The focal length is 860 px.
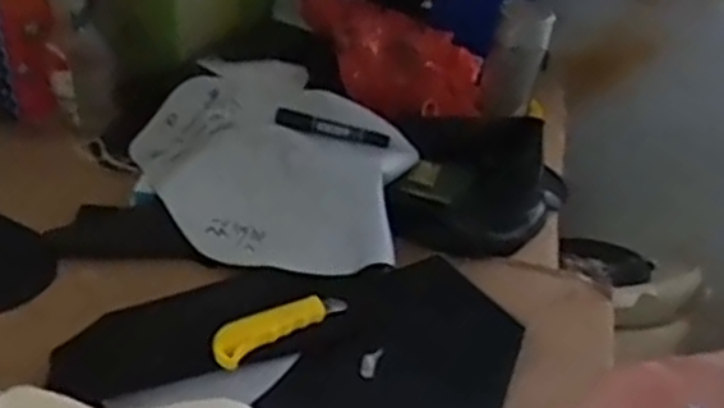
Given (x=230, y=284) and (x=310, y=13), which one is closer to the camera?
(x=230, y=284)

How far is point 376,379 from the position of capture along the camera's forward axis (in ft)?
2.588

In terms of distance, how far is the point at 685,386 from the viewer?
0.972ft

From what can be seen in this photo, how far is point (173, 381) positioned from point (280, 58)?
0.505 m

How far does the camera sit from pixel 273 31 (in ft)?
3.763

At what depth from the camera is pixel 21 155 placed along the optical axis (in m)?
1.007

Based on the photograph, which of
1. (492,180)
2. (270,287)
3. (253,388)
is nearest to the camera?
(253,388)

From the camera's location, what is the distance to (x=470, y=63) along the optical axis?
1.121 metres

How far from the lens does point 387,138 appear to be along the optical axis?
1.014m

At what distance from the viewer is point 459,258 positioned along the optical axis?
0.914 m

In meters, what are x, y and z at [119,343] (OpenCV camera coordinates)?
(-0.207, 0.119, 0.746)

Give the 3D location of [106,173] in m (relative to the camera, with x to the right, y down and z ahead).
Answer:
(-0.285, -0.034, 0.981)

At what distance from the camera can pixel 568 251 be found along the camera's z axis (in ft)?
4.703

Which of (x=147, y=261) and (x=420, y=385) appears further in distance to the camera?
(x=147, y=261)

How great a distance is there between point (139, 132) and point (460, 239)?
0.417 metres

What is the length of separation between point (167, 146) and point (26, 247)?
0.197 metres

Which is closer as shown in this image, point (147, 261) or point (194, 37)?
point (147, 261)

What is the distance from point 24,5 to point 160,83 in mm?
171

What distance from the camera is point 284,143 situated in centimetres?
96.3

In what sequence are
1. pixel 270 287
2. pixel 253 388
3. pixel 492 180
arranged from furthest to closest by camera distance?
pixel 492 180 > pixel 270 287 > pixel 253 388

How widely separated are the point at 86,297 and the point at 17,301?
71 millimetres

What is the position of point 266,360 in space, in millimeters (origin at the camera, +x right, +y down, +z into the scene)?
(-85, 138, 770)

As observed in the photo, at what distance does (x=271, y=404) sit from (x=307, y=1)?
1.724 feet
